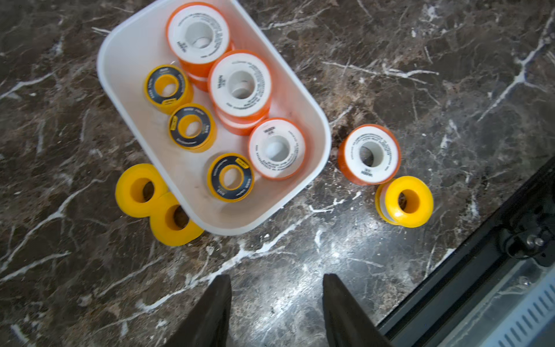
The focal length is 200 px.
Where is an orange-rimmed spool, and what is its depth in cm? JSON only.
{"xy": [197, 23], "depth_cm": 22.4}
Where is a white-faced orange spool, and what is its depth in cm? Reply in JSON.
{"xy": [373, 138], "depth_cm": 24.5}
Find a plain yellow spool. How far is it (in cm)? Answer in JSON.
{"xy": [174, 236], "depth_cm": 21.7}
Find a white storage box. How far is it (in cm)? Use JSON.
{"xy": [133, 49], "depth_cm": 22.4}
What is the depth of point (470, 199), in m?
0.265
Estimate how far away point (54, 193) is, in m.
0.241
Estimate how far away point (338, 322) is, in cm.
7.3
